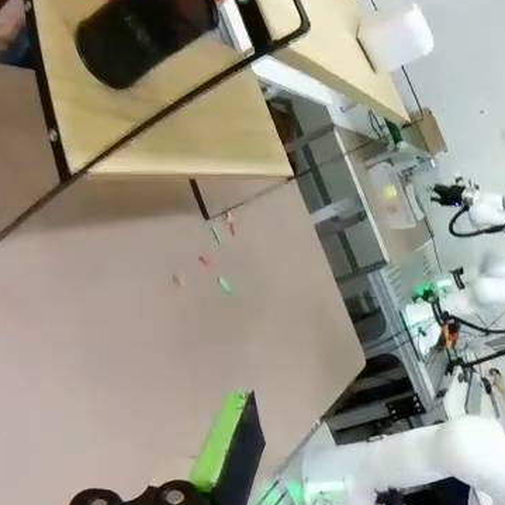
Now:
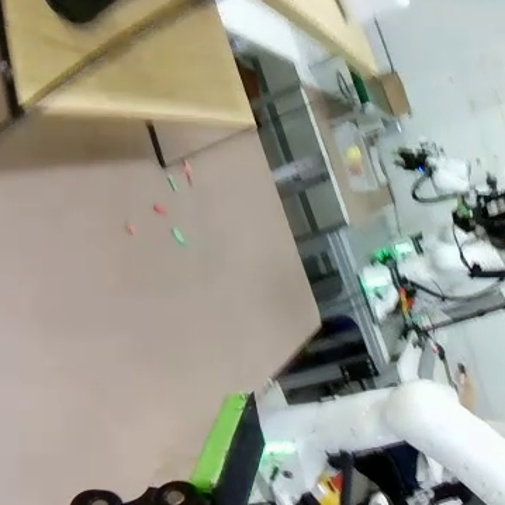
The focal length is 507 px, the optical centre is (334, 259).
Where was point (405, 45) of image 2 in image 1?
[434, 81]
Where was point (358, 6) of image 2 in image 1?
[385, 55]
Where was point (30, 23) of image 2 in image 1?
[73, 91]
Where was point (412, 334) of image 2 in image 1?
[458, 369]
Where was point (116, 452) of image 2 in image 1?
hidden
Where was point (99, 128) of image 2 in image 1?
[142, 184]
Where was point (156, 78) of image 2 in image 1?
[197, 136]
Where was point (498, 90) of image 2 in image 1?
out of view
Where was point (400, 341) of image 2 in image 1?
[445, 376]
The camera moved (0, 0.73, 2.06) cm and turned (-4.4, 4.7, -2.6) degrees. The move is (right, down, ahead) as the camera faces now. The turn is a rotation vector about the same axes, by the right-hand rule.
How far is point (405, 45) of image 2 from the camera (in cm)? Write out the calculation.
Match in image 1: (434, 81)
Lens distortion: too large to triangulate
Estimated depth ≈ 343.4 cm
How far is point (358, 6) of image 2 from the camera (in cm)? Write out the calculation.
Match in image 1: (385, 55)
Lens distortion: too large to triangulate
Estimated depth ≈ 48.5 cm
